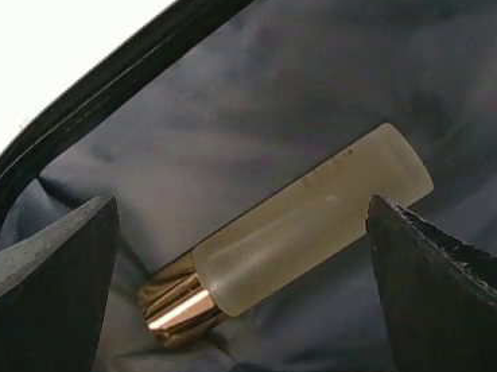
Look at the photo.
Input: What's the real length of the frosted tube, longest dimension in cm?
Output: 16.5 cm
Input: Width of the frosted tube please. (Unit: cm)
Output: 4.3 cm
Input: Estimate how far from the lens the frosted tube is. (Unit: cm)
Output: 27.3 cm
